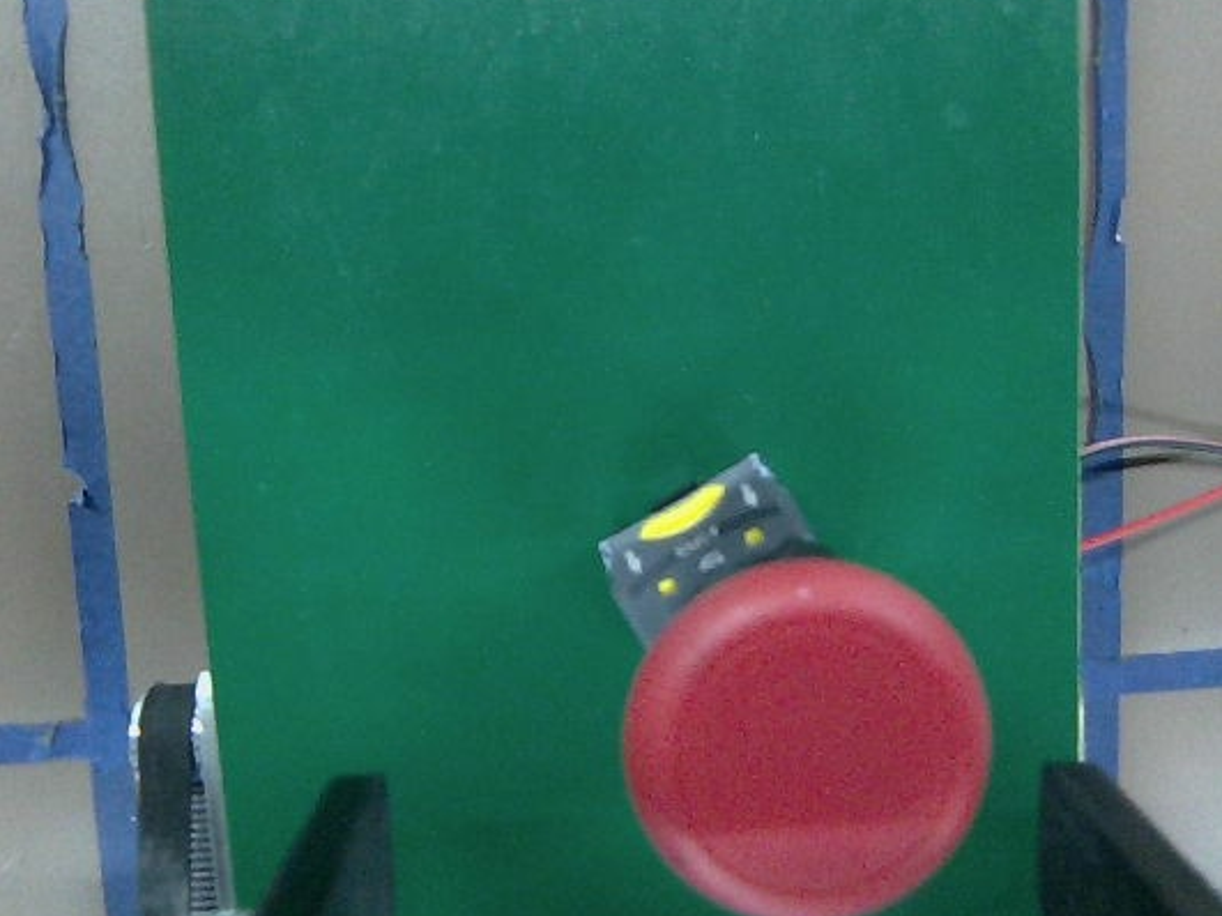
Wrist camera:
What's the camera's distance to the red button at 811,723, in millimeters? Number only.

148

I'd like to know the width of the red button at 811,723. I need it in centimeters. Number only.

5.1

